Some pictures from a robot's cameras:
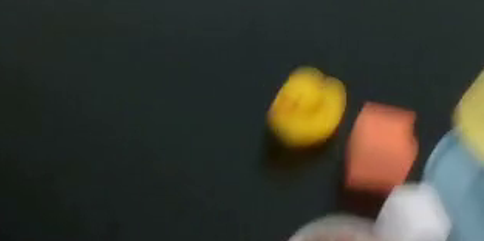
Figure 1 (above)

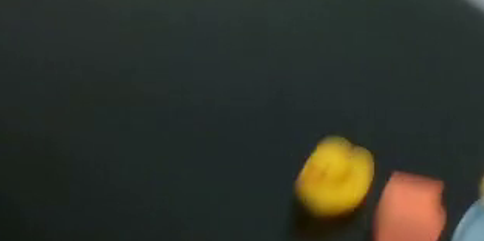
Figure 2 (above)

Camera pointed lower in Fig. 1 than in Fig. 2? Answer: Yes
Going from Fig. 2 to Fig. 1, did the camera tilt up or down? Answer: Down
